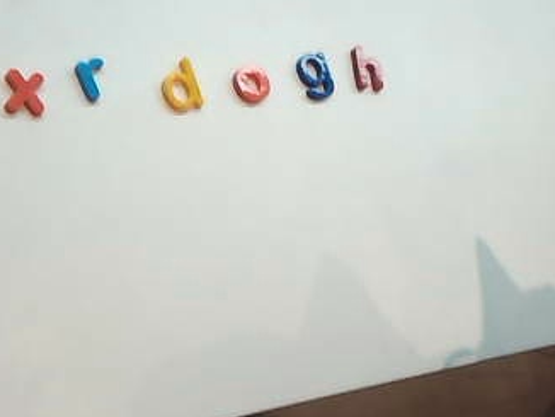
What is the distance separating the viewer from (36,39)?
1.467 feet

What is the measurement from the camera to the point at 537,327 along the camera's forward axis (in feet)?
1.835

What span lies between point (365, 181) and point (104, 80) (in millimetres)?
185

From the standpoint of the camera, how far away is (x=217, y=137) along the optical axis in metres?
0.483

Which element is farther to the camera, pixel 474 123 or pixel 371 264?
pixel 474 123

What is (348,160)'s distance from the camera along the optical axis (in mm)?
525

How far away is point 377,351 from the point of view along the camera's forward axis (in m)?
0.492

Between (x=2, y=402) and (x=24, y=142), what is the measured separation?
138mm

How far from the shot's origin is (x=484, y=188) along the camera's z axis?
0.576 m

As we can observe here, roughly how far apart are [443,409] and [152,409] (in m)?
1.014

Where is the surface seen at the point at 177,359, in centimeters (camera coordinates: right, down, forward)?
(-5.5, 8.5, 43.3)

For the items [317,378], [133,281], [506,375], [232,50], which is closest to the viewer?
[133,281]

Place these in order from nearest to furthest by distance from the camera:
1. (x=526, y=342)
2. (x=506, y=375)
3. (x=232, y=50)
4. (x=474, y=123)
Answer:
1. (x=232, y=50)
2. (x=526, y=342)
3. (x=474, y=123)
4. (x=506, y=375)

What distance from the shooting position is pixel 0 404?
38.7 centimetres

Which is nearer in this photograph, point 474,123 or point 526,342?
point 526,342

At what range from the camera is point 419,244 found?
1.746ft

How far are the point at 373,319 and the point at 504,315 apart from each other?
4.41 inches

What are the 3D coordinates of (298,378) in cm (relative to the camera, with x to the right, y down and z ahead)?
(1.3, 10.2, 46.2)

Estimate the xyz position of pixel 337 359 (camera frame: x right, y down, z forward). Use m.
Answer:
(0.037, 0.094, 0.477)

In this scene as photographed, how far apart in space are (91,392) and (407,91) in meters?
0.311

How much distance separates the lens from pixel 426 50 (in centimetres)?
58.9

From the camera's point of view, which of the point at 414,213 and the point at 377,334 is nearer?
the point at 377,334

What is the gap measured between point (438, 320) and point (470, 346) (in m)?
0.030
